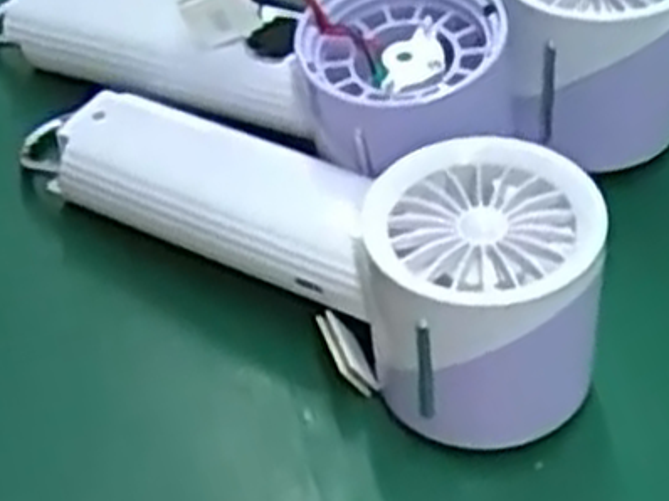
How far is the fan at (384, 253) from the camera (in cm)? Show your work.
Edge pixels: (20, 162), (609, 229)
Actual span ≈ 17.4 cm
Span in pixels = √((609 − 20)² + (229 − 162)²) = 593 px
Focal length ≈ 1250 px
Depth = focal length × actual span / span in pixels = 1250 × 17.4 / 593 = 36.7 cm
